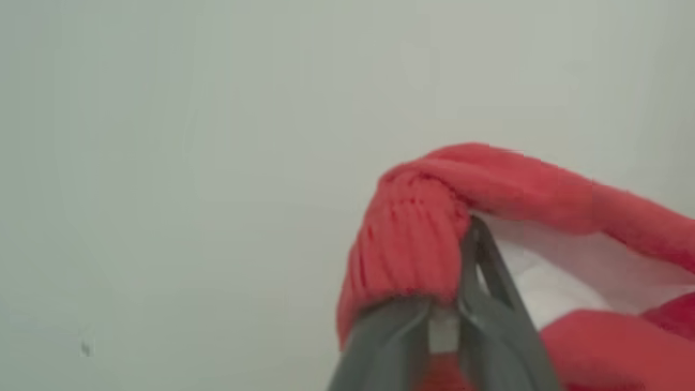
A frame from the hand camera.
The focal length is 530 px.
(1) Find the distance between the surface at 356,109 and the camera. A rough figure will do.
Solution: approx. 0.41 metres
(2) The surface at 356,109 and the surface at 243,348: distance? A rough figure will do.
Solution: approx. 0.20 metres
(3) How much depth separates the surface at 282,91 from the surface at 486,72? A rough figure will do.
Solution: approx. 0.08 metres
